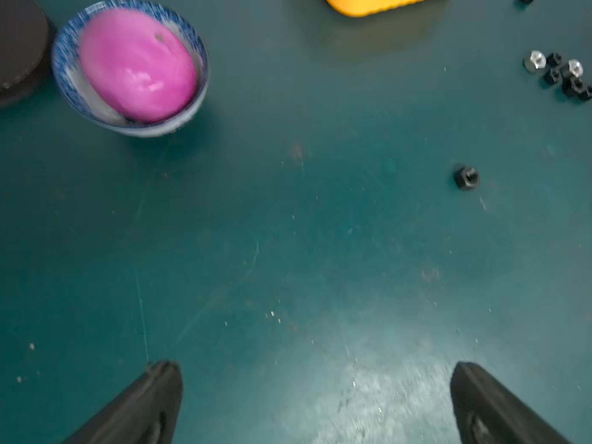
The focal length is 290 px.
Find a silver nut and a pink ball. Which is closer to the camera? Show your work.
Silver nut: at (537, 61), depth ≈ 40.2 cm
Pink ball: at (136, 59), depth ≈ 21.2 cm
Compare the depths: 21.2 < 40.2
Closer to the camera: pink ball
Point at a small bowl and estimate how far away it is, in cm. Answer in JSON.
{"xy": [79, 93], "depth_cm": 23.2}
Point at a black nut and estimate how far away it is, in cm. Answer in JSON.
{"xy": [468, 177], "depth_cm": 33.4}
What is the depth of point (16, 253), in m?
0.236
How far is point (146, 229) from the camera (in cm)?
25.9
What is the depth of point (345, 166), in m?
0.313
